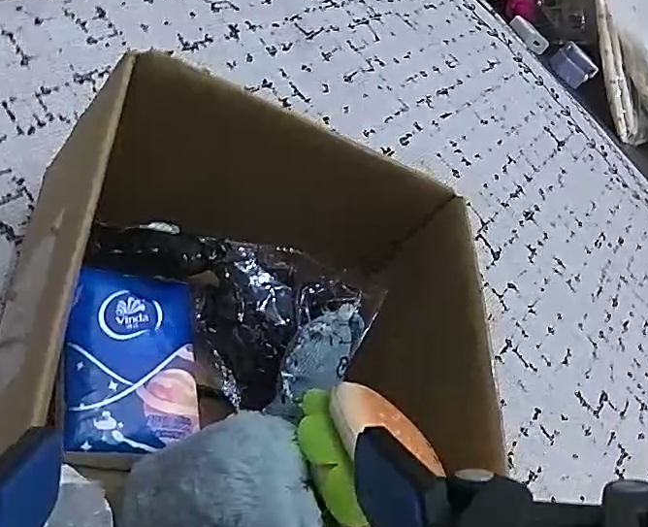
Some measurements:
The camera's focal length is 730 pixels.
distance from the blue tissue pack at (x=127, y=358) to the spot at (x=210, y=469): 0.072 meters
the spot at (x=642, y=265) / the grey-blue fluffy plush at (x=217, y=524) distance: 0.547 meters
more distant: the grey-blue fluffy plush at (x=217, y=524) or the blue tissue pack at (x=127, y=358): the blue tissue pack
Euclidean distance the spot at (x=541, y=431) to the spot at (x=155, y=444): 0.248 meters
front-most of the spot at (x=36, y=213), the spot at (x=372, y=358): the spot at (x=36, y=213)
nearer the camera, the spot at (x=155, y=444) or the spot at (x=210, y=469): the spot at (x=210, y=469)
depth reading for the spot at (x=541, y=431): 0.399 meters
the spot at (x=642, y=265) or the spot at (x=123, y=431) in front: the spot at (x=123, y=431)
